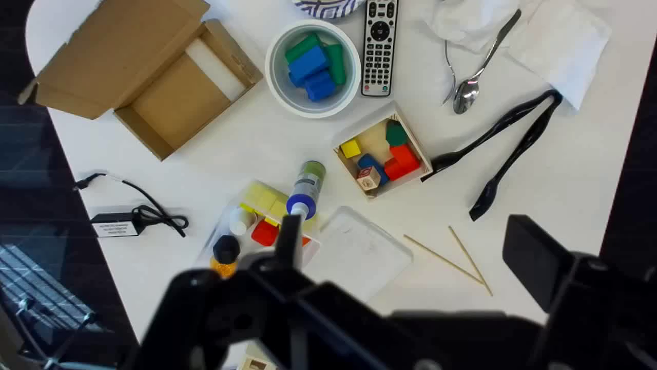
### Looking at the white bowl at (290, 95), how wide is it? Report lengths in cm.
The white bowl at (290, 95): about 16.2 centimeters.

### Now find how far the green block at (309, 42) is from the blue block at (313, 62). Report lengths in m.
Straight line: 0.037 meters.

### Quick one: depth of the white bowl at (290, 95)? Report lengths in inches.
26.5 inches from the camera.

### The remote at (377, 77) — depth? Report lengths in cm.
Looks like 64.9 centimeters.

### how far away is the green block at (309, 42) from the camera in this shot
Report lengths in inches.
Its depth is about 23.8 inches.

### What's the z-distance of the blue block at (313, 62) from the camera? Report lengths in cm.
Looks like 59.4 centimeters.

